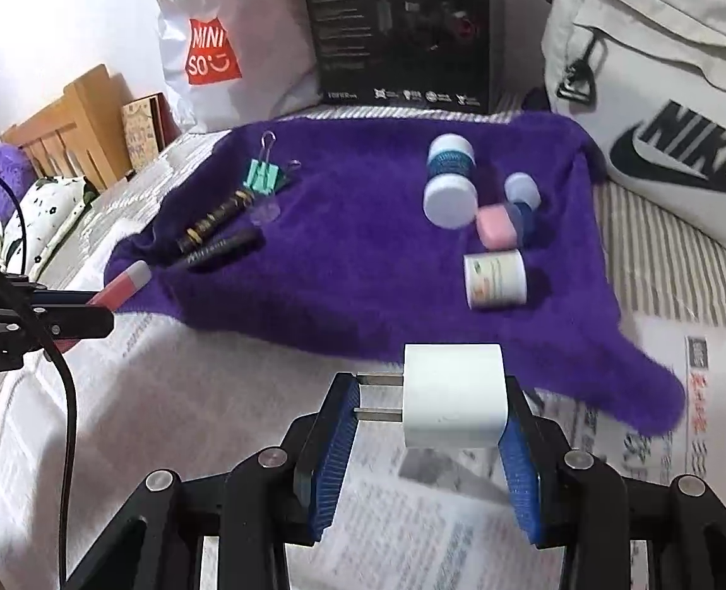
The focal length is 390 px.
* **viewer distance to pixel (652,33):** 178 millimeters
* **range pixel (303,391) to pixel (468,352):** 124 millimeters
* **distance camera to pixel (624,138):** 229 millimeters
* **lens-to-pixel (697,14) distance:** 147 millimeters
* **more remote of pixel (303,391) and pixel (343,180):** pixel (343,180)
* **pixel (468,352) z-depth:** 107 millimeters
